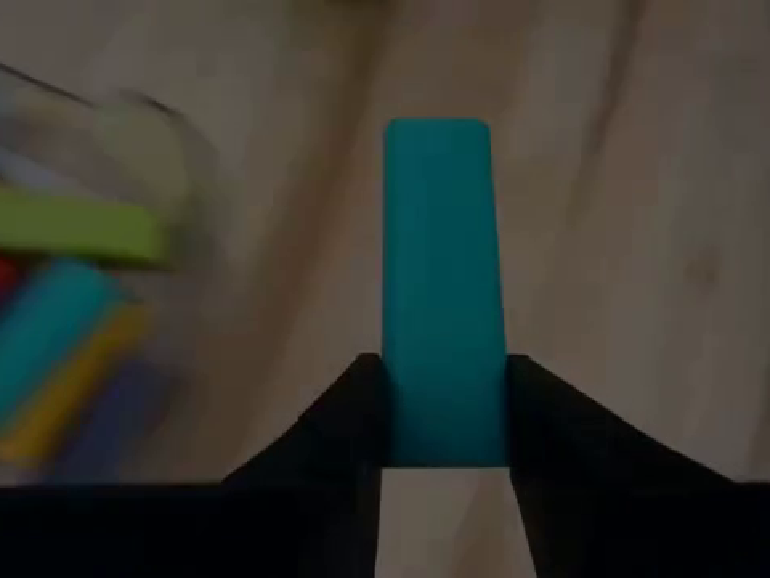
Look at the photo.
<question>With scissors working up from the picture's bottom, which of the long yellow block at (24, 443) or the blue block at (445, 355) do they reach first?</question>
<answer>the long yellow block</answer>
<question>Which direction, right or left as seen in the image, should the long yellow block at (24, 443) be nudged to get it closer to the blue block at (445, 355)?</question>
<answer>right</answer>
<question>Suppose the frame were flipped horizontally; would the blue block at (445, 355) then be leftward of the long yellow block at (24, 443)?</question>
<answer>yes</answer>
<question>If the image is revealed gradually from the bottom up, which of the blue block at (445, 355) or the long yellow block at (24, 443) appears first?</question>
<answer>the long yellow block</answer>
